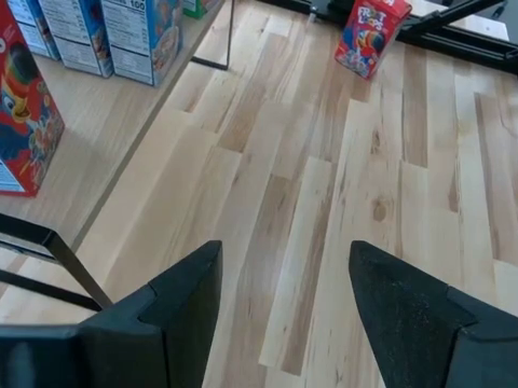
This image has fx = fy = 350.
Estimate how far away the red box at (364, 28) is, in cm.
55.9
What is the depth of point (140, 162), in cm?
45.5
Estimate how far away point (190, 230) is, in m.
0.416
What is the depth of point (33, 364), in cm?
3.6
